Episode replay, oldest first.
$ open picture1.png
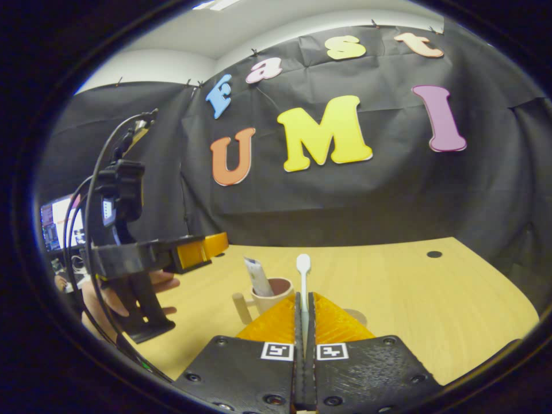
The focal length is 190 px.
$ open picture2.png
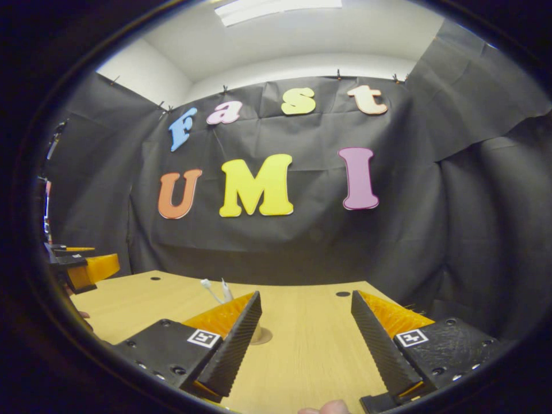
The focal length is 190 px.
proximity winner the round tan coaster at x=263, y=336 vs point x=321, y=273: round tan coaster at x=263, y=336
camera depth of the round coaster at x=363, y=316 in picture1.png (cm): 26
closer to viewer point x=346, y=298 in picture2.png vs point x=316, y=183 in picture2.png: point x=346, y=298 in picture2.png
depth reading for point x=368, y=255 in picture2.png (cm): 66
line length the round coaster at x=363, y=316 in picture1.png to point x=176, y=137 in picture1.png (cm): 146
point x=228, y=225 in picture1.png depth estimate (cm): 94
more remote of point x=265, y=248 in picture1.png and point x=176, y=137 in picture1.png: point x=176, y=137 in picture1.png
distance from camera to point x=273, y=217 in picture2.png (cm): 77
